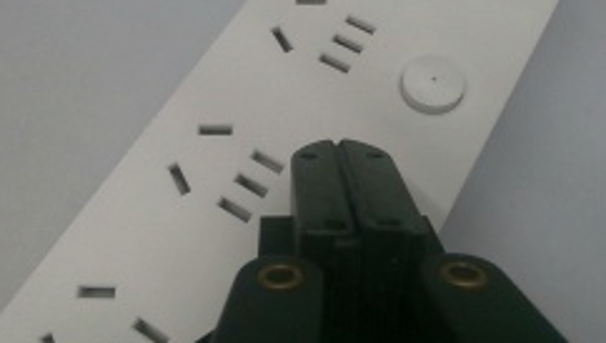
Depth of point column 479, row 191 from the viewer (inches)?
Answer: 5.9 inches
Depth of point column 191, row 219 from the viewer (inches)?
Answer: 4.5 inches
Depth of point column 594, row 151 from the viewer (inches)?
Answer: 6.1 inches
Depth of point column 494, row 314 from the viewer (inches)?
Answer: 2.5 inches
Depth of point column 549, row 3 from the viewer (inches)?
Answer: 5.3 inches
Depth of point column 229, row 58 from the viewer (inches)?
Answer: 5.0 inches
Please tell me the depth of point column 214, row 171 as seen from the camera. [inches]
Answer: 4.6 inches
